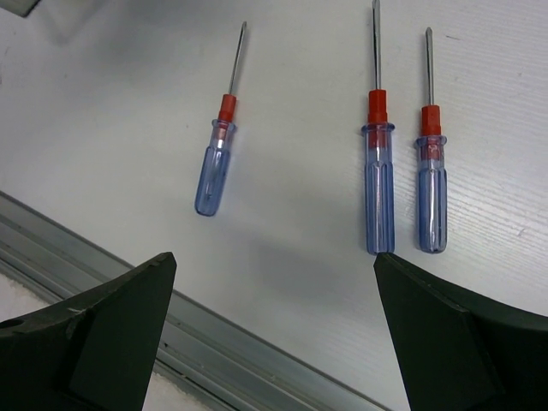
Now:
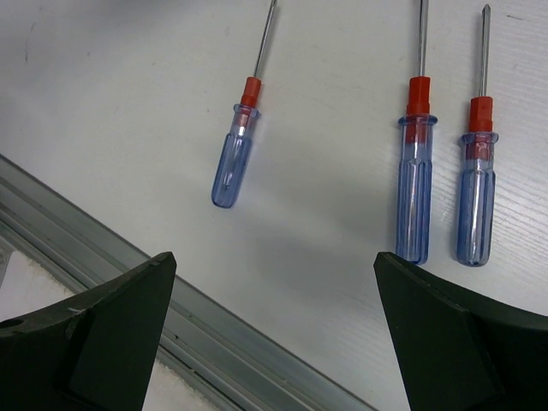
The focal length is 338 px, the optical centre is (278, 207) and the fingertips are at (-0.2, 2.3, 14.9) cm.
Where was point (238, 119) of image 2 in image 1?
[216, 133]
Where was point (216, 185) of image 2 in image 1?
[198, 195]
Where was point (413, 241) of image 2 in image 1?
[381, 234]
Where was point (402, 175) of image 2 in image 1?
[368, 176]
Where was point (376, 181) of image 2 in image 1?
[345, 183]
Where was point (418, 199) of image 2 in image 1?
[383, 196]
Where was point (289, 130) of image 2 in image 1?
[264, 141]
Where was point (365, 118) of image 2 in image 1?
[332, 127]
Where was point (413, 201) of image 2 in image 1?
[378, 199]
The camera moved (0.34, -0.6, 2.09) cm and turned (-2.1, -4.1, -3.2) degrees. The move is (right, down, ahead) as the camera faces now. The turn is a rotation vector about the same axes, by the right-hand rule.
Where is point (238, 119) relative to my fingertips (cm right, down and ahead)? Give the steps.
Match in image 1: (216, 133)
Lens distortion: small
Without the rotation = (216, 133) rotated by (2.1, 4.1, 3.2) degrees = (245, 118)
Disparity in x = 245 - 238 = 7 px, too small to triangulate
Depth by eye ≈ 25.8 cm
Right of the camera = (x - centre x) * depth / focal length = (238 - 278) * 25.8 / 338 = -3.1 cm
Down from the camera = (y - centre y) * depth / focal length = (119 - 207) * 25.8 / 338 = -6.7 cm
From the fingertips = (right, down, depth) - fingertips = (-3.1, -6.7, 25.8) - (-0.2, 2.3, 14.9) = (-2.9, -9.0, 10.9) cm
Between the fingers? no
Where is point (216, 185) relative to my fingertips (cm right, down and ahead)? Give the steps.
Match in image 1: (198, 195)
Lens distortion: small
Without the rotation = (198, 195) rotated by (2.1, 4.1, 3.2) degrees = (224, 179)
Disparity in x = 224 - 216 = 8 px, too small to triangulate
Depth by eye ≈ 26.7 cm
Right of the camera = (x - centre x) * depth / focal length = (216 - 278) * 26.7 / 338 = -4.9 cm
Down from the camera = (y - centre y) * depth / focal length = (185 - 207) * 26.7 / 338 = -1.7 cm
From the fingertips = (right, down, depth) - fingertips = (-4.9, -1.7, 26.7) - (-0.2, 2.3, 14.9) = (-4.7, -4.0, 11.8) cm
Between the fingers? no
